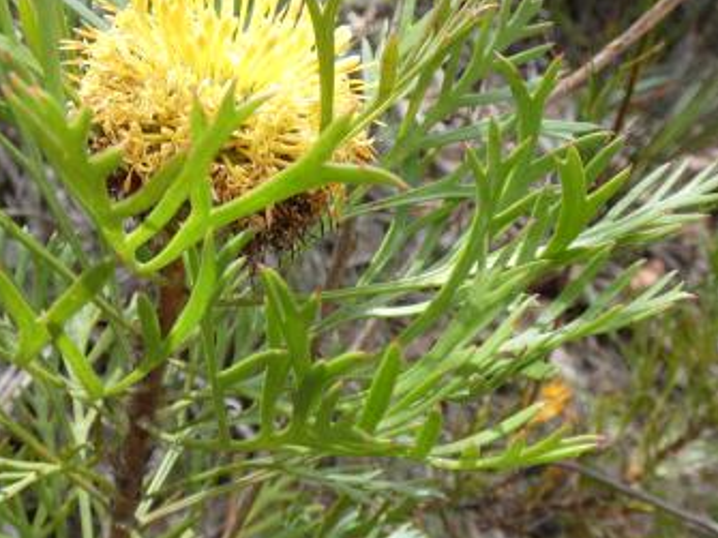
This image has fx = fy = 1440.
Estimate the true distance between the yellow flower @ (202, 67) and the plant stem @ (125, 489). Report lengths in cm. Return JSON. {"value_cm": 6.9}
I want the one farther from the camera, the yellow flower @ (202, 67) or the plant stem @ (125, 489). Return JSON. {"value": "plant stem"}
